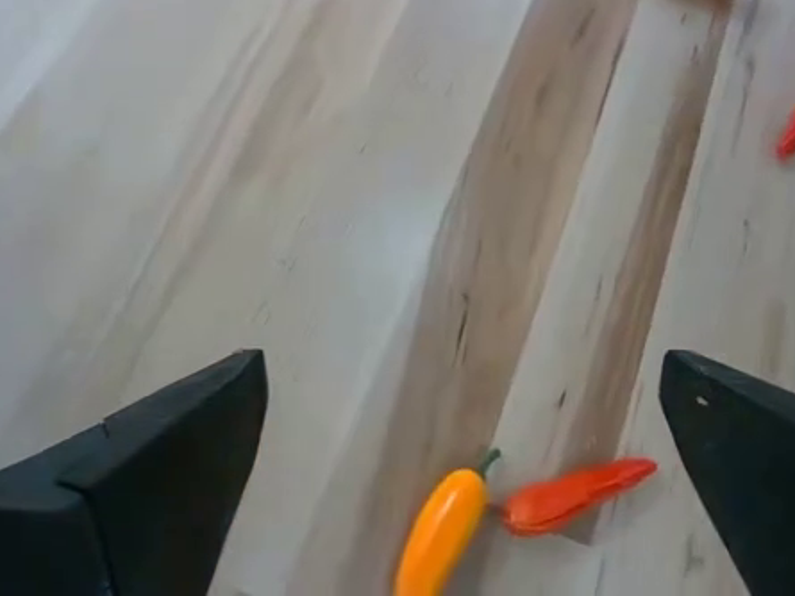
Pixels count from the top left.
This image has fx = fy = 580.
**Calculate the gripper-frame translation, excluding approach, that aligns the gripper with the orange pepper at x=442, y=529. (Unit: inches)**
left: 0.1, down: 2.8

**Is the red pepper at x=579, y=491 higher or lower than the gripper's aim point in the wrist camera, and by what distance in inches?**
down: 2.7

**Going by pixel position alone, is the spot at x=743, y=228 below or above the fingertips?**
Above

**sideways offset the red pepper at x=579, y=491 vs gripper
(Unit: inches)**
right: 1.6

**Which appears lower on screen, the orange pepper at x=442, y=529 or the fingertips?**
The orange pepper at x=442, y=529

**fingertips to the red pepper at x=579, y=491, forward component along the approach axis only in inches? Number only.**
2.1

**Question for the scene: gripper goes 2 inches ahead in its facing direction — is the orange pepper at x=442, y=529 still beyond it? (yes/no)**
No

